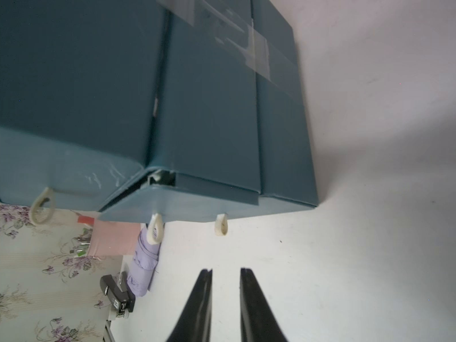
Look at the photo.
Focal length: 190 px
Operator: Which way is the folded lilac umbrella seen at x=143, y=266, left or right of the gripper jaws?
Robot: Looks like left.
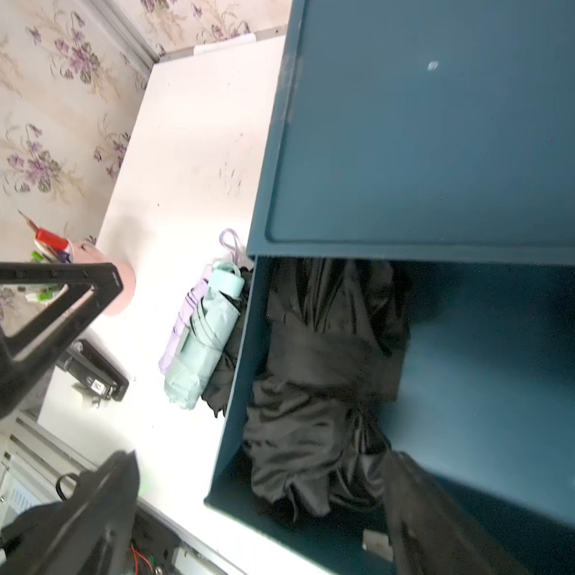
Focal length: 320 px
Operator: Which way is the black umbrella seen at x=317, y=373, left or right of the gripper jaws?
Robot: Looks like right.
